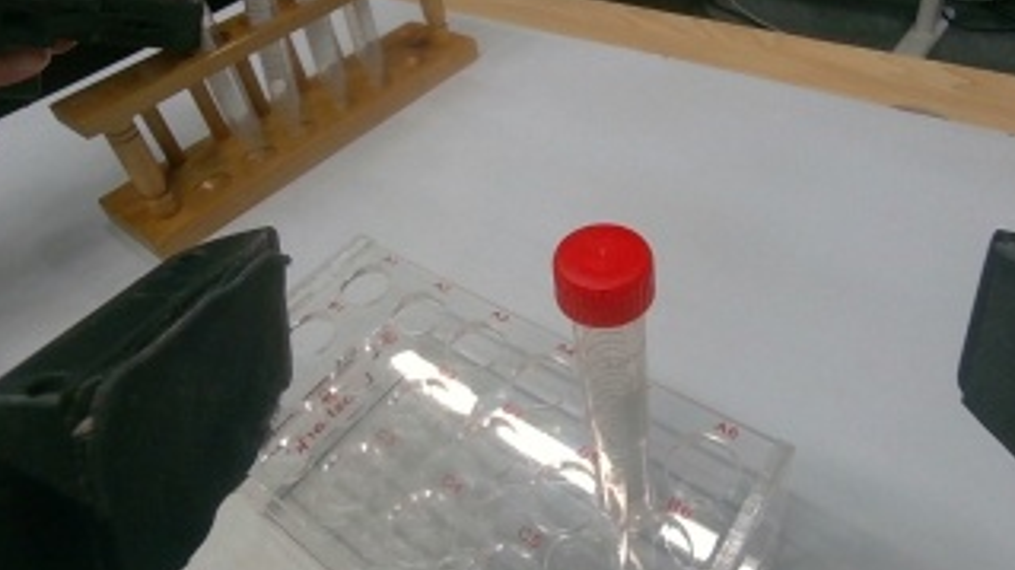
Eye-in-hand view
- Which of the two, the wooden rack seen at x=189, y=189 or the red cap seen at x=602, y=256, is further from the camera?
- That's the wooden rack.
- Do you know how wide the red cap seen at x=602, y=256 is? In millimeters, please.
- 20 millimeters
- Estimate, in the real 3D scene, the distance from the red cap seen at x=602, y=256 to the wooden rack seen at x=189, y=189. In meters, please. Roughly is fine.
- Approximately 0.31 meters.
